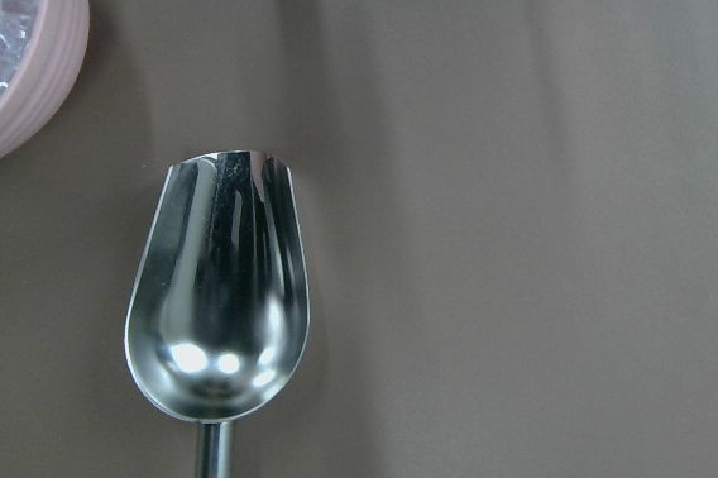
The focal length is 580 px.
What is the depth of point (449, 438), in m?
0.331
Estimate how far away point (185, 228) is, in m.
0.322
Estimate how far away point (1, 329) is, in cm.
34.7
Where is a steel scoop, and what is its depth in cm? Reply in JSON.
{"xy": [218, 319], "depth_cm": 31.4}
